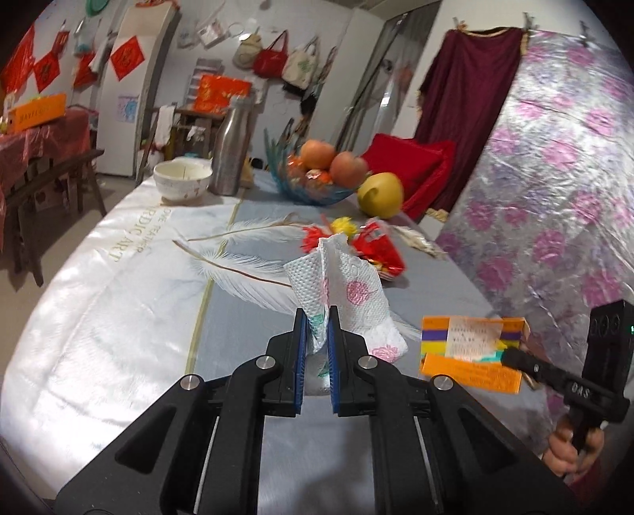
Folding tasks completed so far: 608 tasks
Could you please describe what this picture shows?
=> It shows a gripper over a covered round table in a home, with a bowl of fruit, a flask and other items on the table and bags hanging on the wall behind.
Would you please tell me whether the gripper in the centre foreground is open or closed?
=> It is nearly closed, with only a narrow gap between its fingers.
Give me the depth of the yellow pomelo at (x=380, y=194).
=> about 60.8cm
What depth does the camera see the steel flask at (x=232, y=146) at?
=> about 43.5cm
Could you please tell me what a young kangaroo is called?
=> A young kangaroo is called a joey.
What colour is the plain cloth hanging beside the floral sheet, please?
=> Dark red
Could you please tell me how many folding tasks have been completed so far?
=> So far, 608 folding tasks have been completed.
